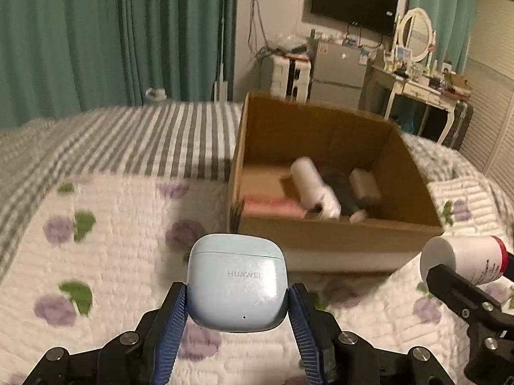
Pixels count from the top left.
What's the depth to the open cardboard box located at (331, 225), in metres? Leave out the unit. 0.197
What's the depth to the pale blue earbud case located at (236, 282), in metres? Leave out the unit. 0.107
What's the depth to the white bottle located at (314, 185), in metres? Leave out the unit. 0.316
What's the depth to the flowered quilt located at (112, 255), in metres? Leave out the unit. 0.265
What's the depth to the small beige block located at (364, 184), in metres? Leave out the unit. 0.344
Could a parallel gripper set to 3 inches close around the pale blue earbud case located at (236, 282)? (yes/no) yes
